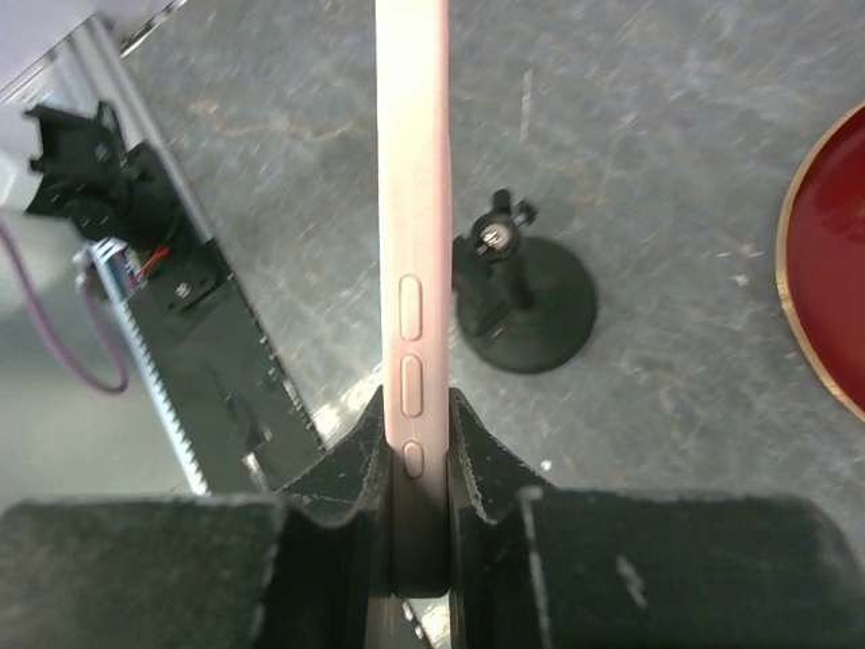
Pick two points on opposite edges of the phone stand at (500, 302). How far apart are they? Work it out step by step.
True size ~ 10.7 cm
Edge pixels: (463, 334), (565, 248)
Size in the image = sqrt((565 - 463)**2 + (334 - 248)**2) = 133 px
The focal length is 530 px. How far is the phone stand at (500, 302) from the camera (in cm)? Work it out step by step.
Depth = focal length * true size / size in the image = 530 * 10.7 / 133 = 42.6 cm
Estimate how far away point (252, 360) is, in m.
0.487
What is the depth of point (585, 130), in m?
0.449
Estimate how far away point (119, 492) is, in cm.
49.6
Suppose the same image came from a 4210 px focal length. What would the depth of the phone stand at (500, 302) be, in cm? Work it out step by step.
Depth = focal length * true size / size in the image = 4210 * 10.7 / 133 = 338.7 cm
